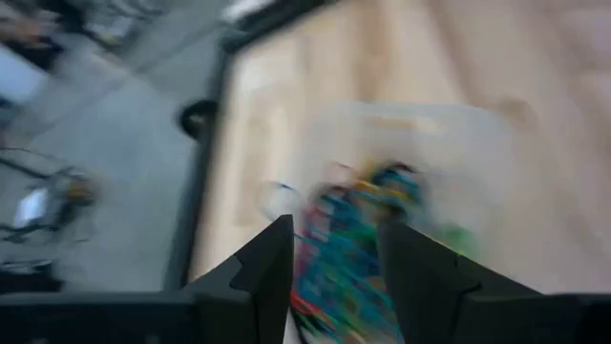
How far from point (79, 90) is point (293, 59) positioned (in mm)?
4452

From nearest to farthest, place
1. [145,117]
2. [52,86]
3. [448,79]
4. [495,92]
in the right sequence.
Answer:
[495,92]
[448,79]
[145,117]
[52,86]

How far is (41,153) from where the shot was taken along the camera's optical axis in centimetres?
342.8

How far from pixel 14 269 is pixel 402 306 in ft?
10.129

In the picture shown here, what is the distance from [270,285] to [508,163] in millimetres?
243

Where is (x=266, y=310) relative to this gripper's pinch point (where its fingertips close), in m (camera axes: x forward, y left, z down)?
(-0.043, 0.019, 0.010)

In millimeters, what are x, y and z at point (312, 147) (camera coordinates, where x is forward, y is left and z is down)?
(356, -5, -31)

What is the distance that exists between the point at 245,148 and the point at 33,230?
119.06 inches

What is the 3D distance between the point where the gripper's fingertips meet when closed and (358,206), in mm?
122

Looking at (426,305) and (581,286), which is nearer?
(426,305)

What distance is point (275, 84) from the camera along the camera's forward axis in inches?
17.71

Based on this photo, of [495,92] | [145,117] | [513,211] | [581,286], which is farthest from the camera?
[145,117]

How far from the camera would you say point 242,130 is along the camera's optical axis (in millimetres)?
438

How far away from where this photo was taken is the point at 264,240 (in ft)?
0.276

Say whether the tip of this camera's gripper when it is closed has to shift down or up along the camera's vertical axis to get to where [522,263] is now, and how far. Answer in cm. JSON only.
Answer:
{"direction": "down", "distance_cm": 4.1}

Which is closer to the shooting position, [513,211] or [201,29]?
[513,211]

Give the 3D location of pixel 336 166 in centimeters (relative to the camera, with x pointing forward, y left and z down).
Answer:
(32.5, -3.0, -0.9)

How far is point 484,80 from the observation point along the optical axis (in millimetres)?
286

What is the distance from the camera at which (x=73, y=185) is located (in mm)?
2596

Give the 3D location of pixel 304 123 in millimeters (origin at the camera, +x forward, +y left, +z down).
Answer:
(381, 5, -63)

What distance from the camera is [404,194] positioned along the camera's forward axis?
0.223 m

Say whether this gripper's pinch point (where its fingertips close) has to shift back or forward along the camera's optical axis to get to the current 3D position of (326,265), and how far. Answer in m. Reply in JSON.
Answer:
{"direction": "forward", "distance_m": 0.112}

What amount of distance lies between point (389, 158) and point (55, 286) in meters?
2.598

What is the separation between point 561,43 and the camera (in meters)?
0.265

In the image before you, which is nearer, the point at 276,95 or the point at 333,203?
the point at 333,203

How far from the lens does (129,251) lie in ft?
6.187

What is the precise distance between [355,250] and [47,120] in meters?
5.015
